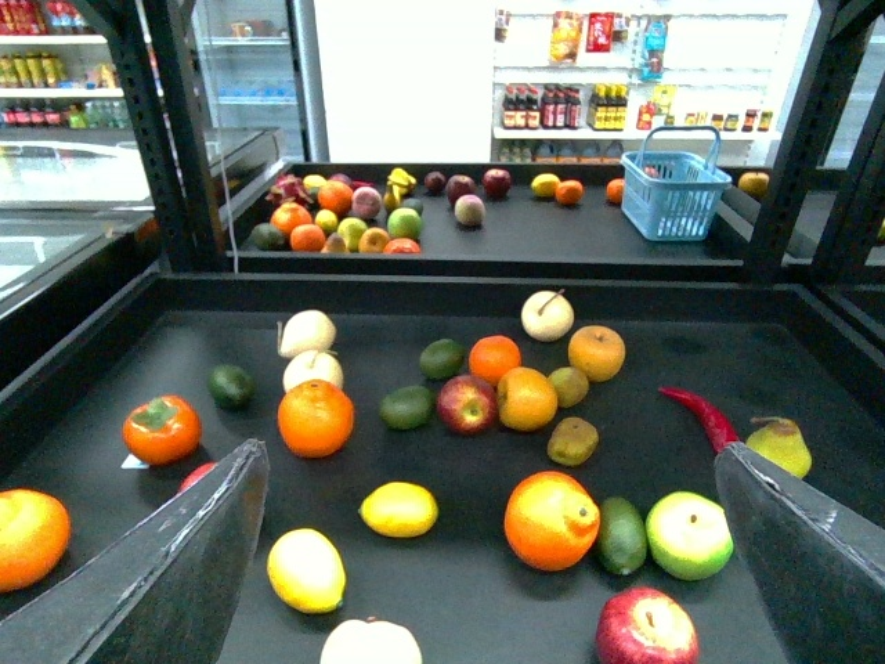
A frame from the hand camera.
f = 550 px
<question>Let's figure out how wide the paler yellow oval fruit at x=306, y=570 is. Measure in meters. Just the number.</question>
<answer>0.074</answer>
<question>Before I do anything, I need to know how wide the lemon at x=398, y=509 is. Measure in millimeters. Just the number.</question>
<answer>59</answer>
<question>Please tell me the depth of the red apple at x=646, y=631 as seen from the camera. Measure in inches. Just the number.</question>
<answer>17.1</answer>
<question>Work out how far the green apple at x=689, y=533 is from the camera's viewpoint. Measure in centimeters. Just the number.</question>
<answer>54.0</answer>
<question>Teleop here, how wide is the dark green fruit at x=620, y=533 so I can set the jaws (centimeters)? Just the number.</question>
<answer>4.6</answer>
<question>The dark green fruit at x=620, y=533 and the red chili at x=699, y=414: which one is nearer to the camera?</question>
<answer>dark green fruit</answer>
